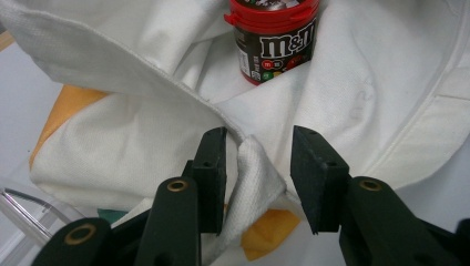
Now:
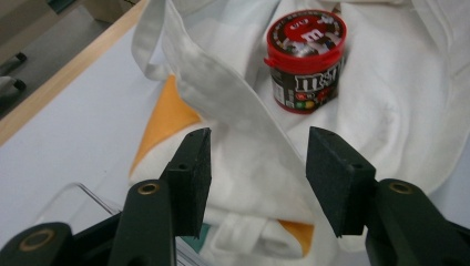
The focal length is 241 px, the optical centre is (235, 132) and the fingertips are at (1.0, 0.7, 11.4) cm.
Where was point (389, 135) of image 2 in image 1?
[363, 114]
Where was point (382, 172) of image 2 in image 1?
[352, 158]
